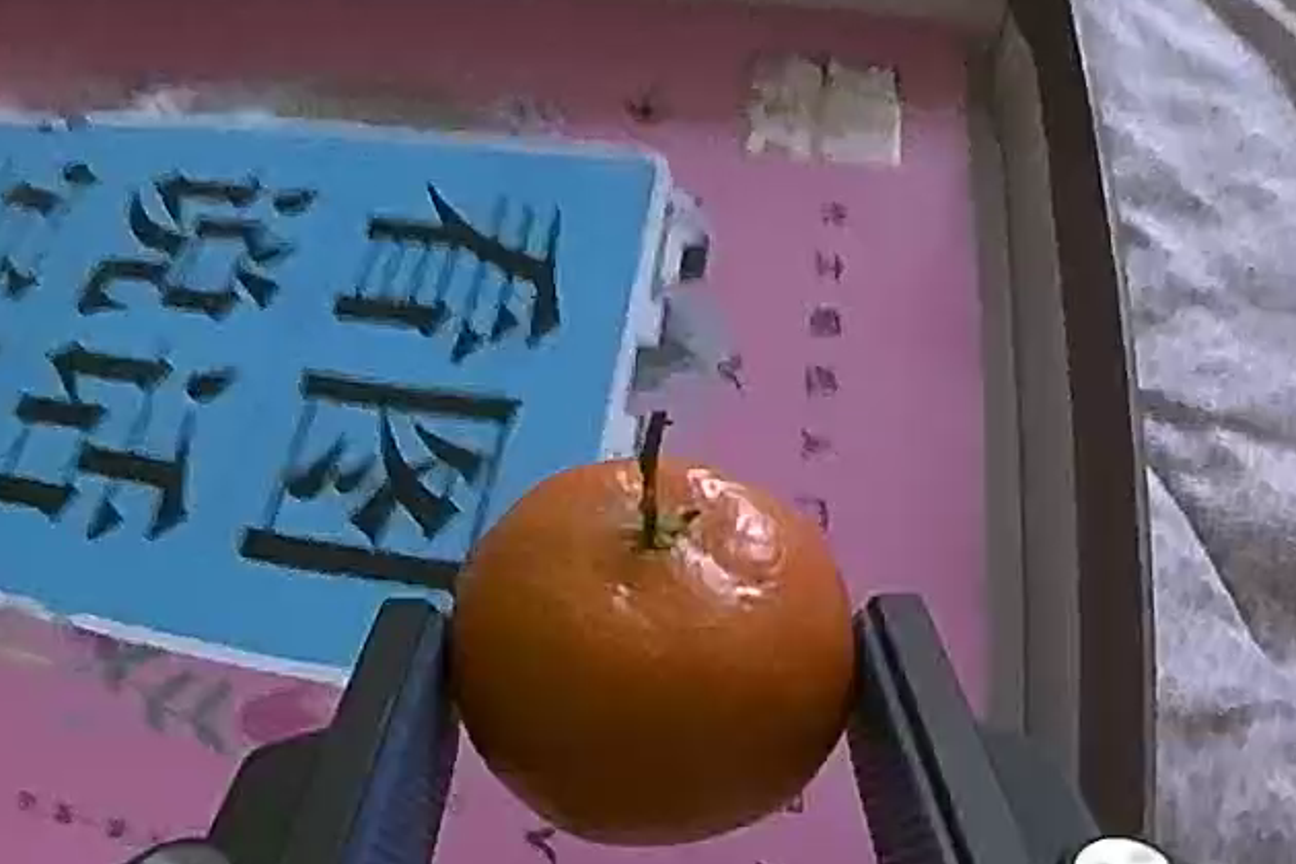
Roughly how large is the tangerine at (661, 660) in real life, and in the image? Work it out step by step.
Physical size: about 3.8 cm
Opposite edges: (479, 537), (822, 769)
Apparent size = sqrt((822 - 479)^2 + (769 - 537)^2) = 414 px
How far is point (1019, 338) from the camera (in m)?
0.204
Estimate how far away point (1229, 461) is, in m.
0.192
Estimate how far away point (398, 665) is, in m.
0.101
